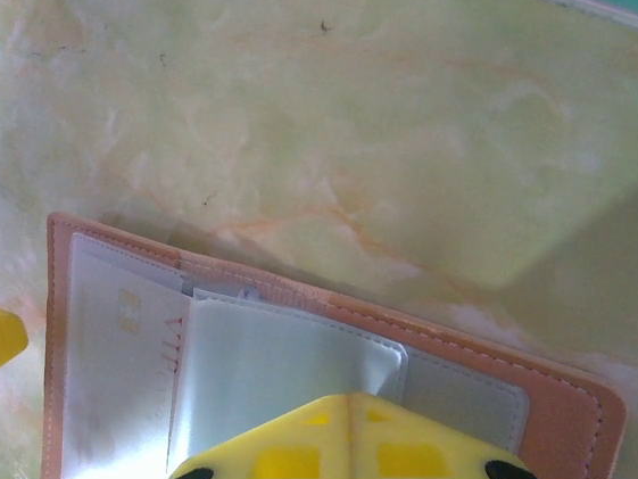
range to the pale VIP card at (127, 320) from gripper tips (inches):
3
